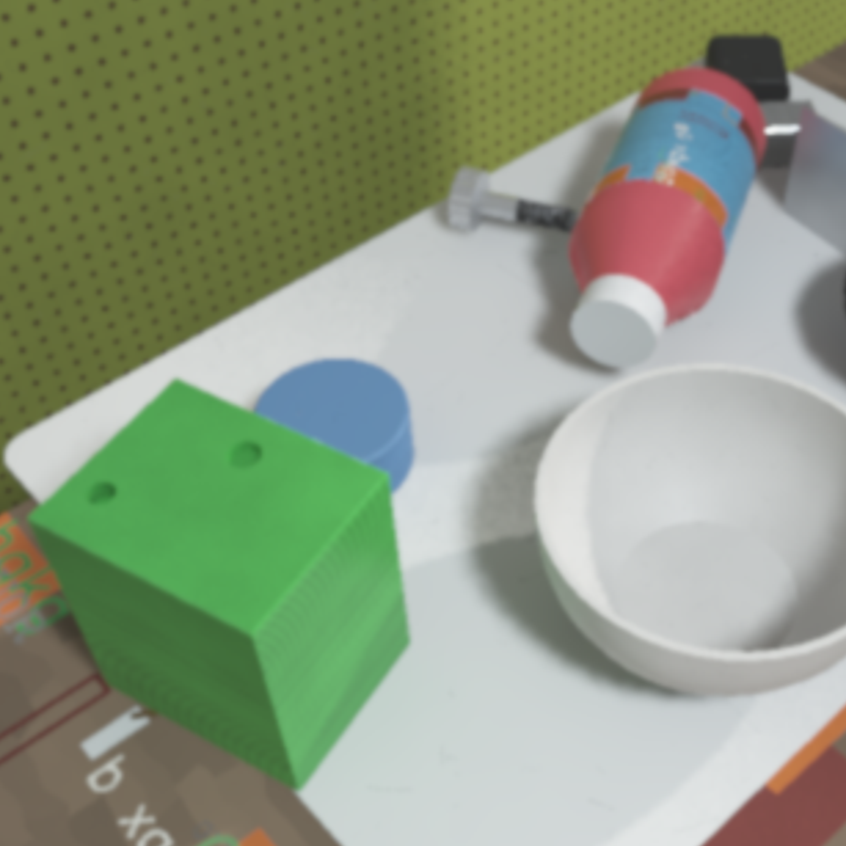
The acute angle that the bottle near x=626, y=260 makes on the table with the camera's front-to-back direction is 25 deg.
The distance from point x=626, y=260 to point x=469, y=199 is 9.0 cm.
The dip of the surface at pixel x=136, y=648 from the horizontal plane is 90 deg.
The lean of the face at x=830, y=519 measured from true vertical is 36 deg.
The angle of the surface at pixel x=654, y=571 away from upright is 90 deg.
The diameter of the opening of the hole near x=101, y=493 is 0.8 cm.
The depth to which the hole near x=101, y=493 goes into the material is 0.6 cm.
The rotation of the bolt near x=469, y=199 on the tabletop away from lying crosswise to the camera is 22 deg.
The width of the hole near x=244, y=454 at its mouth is 0.9 cm.
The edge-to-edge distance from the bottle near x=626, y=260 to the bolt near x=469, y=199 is 1.0 cm.
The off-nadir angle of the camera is 43 deg.
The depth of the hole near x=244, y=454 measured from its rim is 0.4 cm.
